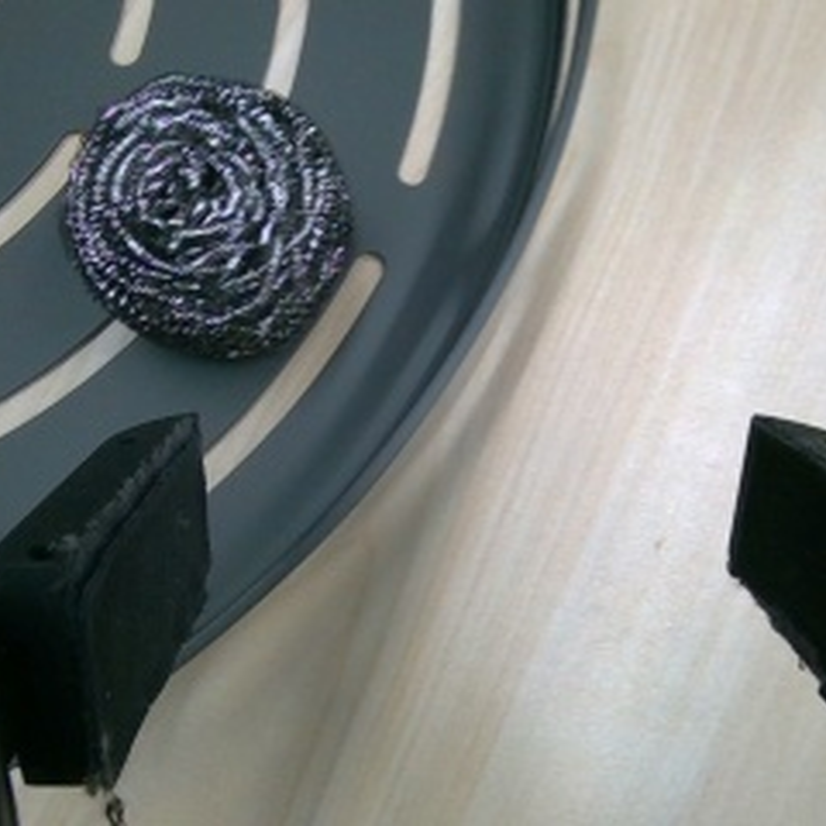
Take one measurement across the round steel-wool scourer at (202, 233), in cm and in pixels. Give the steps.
Actual span ≈ 5.6 cm
Endpoints: (167, 341), (252, 86)
Apparent span = √((252 − 167)² + (341 − 86)²) = 269 px
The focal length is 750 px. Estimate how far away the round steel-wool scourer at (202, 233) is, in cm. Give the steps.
Distance = focal length × actual span ÷ apparent span = 750 × 5.6 ÷ 269 = 15.6 cm
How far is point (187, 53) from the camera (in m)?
0.19
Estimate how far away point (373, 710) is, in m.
0.17
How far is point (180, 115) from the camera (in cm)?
15.1
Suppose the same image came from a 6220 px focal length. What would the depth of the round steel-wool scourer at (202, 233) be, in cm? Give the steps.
Distance = focal length × actual span ÷ apparent span = 6220 × 5.6 ÷ 269 = 129.5 cm
